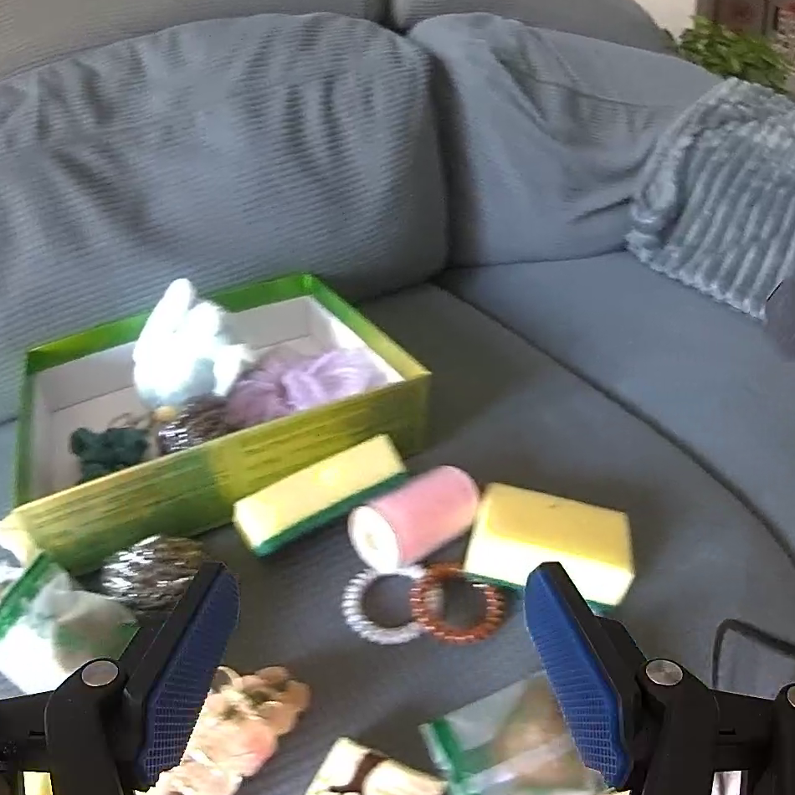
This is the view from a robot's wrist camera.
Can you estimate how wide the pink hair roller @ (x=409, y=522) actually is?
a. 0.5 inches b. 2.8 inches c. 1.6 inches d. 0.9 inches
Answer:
c
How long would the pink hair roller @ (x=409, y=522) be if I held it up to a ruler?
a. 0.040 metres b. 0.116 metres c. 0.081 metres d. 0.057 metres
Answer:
c
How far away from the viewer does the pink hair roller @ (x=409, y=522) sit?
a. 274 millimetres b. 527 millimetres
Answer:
a
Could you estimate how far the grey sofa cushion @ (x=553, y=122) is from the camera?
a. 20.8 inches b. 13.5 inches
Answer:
a
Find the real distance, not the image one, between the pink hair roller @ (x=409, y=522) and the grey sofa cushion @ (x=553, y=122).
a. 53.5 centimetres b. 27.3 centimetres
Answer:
a
